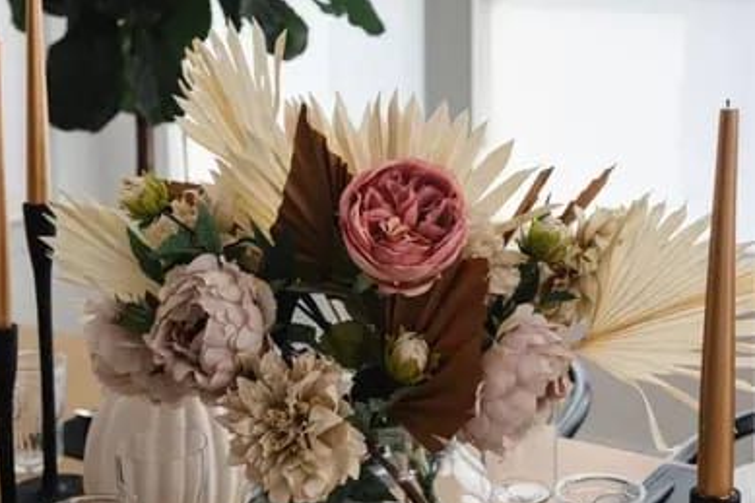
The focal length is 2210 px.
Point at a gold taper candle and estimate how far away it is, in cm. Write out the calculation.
Pixel: (721, 321)
Endpoints: (713, 496), (728, 103)
Size in the image = sqrt((728 - 713)**2 + (496 - 103)**2) = 393 px
True size ~ 23.9 cm
Distance = focal length * true size / size in the image = 2210 * 23.9 / 393 = 134.4 cm
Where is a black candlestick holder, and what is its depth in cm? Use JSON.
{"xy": [45, 346], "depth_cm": 184.5}
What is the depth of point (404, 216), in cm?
137.2
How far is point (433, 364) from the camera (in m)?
1.407
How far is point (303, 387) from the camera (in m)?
1.367
